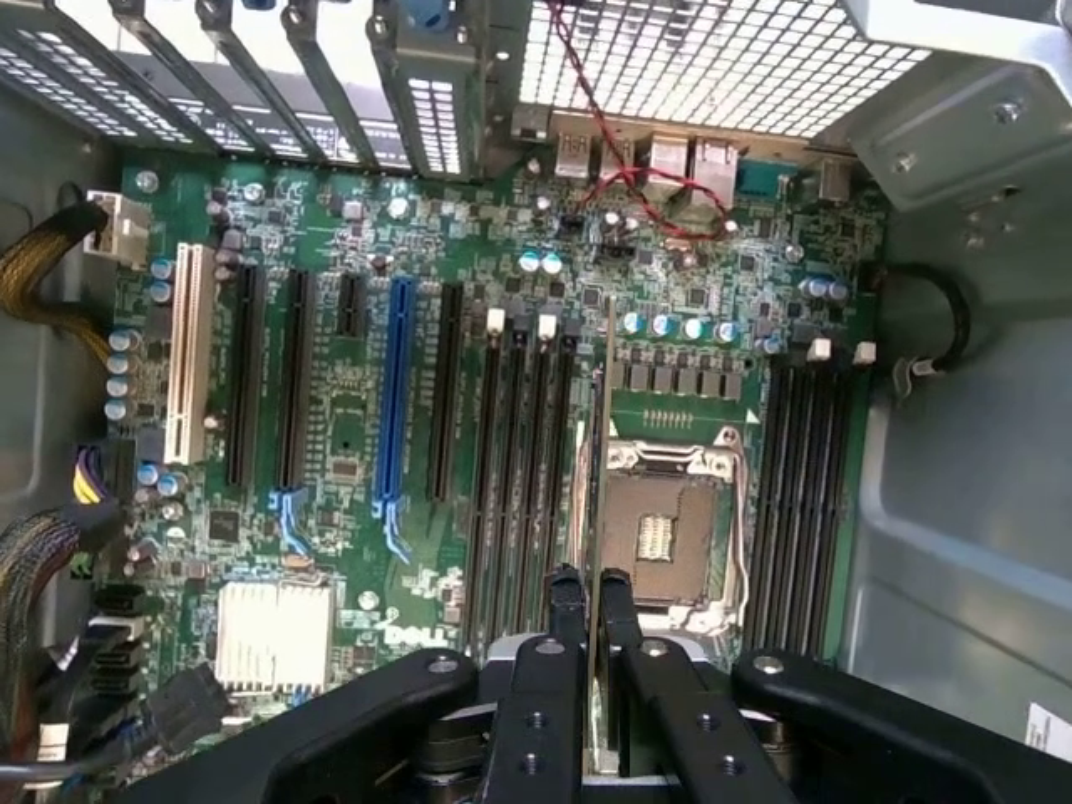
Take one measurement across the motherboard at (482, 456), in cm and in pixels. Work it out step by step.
Actual size ≈ 19.9 cm
Edges: (482, 653), (484, 184)
Apparent size = sqrt((484 - 482)^2 + (653 - 184)^2) = 469 px
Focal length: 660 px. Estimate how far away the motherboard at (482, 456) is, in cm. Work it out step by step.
Depth = focal length * actual size / apparent size = 660 * 19.9 / 469 = 28.0 cm
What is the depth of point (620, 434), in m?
0.285
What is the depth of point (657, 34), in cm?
18.0
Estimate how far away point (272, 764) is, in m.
0.075
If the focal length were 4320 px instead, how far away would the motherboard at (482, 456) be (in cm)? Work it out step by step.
Depth = focal length * actual size / apparent size = 4320 * 19.9 / 469 = 183.3 cm
